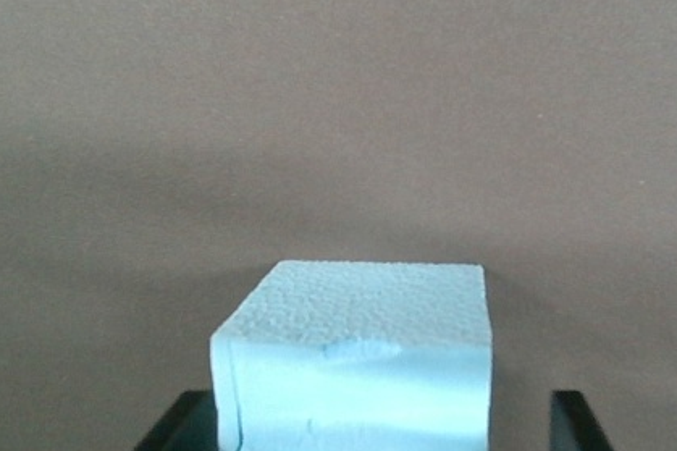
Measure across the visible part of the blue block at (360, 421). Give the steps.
Physical size ≈ 5.4 cm
Opposite edges: (218, 421), (487, 421)
Size in the image = 487 - 218 = 269 px
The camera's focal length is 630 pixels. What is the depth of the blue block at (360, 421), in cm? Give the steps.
Distance from the camera = focal length · physical size / size in the image = 630 · 5.4 / 269 = 12.6 cm
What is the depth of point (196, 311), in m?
0.180
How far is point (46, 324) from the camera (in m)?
0.182
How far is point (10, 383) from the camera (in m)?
0.186
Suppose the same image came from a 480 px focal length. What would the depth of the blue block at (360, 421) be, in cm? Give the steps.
Distance from the camera = focal length · physical size / size in the image = 480 · 5.4 / 269 = 9.6 cm
